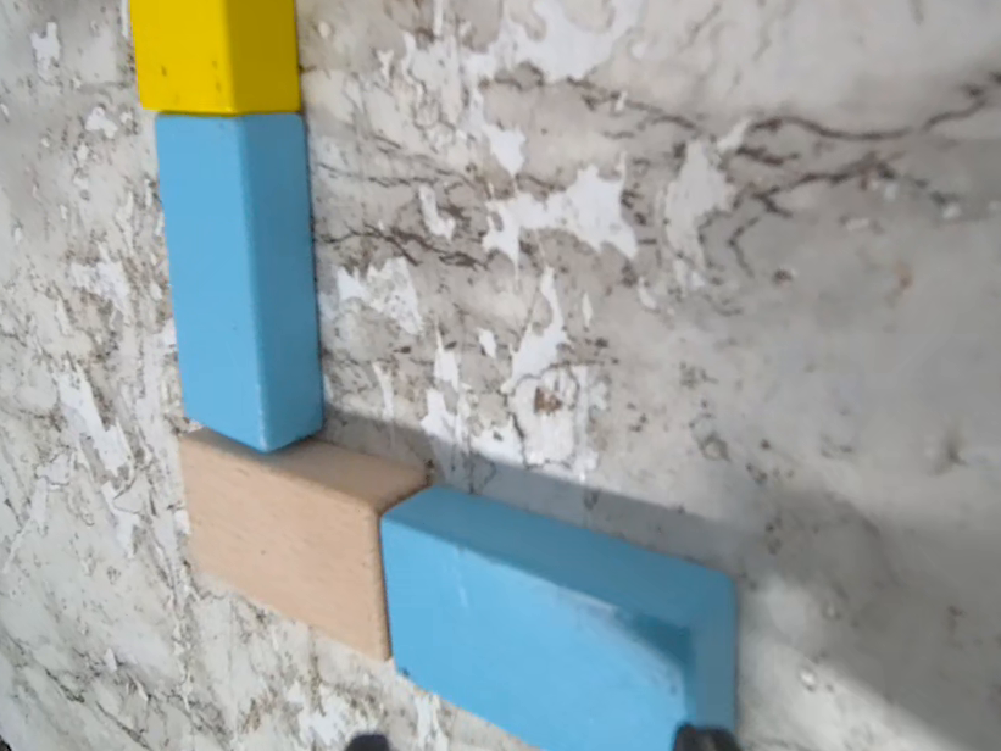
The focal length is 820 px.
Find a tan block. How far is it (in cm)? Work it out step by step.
Pixel: (287, 510)
Edge pixels: (271, 608), (309, 440)
Apparent size = √((309 − 271)² + (608 − 440)²) = 172 px
Physical size ≈ 3.3 cm
Depth = focal length × physical size / apparent size = 820 × 3.3 / 172 = 15.7 cm
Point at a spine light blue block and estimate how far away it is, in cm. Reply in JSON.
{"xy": [555, 626], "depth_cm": 11.7}
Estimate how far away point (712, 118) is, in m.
0.103
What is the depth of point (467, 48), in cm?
12.4
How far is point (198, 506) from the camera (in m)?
0.173
